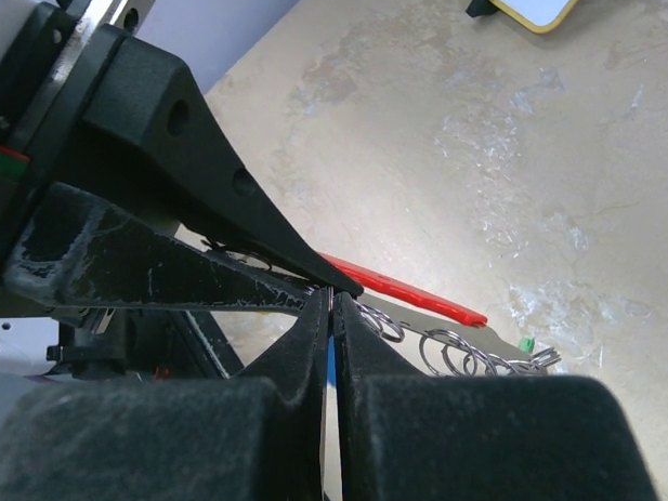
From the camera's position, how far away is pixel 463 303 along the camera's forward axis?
0.414m

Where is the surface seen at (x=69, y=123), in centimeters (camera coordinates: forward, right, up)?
(7.9, -4.9, 2.3)

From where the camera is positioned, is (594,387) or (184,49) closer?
(594,387)

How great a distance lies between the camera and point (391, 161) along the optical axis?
0.485 metres

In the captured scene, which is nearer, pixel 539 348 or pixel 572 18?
pixel 539 348

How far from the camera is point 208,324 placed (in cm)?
51.4

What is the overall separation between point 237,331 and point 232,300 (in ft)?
1.269

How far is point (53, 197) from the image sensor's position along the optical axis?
7.8 centimetres

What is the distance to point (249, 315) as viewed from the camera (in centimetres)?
49.6

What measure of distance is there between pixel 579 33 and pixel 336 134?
28.7 centimetres

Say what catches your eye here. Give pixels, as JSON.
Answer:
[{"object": "green tag", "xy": [525, 344]}, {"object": "keyring", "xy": [454, 338]}]

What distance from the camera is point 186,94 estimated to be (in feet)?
0.300

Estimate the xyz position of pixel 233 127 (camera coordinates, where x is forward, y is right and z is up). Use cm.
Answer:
(58.4, -13.7, 16.8)

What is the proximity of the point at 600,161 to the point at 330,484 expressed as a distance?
43.9 centimetres

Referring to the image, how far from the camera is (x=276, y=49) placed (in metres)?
0.596

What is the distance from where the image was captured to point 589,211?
0.396 metres

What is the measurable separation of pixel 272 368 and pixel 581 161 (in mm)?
433

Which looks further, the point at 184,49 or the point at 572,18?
the point at 184,49
